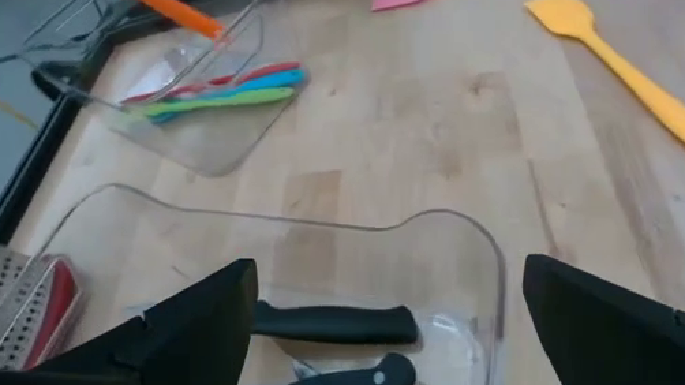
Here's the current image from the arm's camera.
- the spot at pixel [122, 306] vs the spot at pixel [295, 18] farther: The spot at pixel [295, 18].
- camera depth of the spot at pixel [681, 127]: 27.7 cm.
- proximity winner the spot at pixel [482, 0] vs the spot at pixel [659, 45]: The spot at pixel [659, 45].
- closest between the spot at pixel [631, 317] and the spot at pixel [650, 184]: The spot at pixel [631, 317].
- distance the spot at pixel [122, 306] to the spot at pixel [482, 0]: 41.5 cm.
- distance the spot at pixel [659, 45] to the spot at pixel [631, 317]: 34.4 cm.
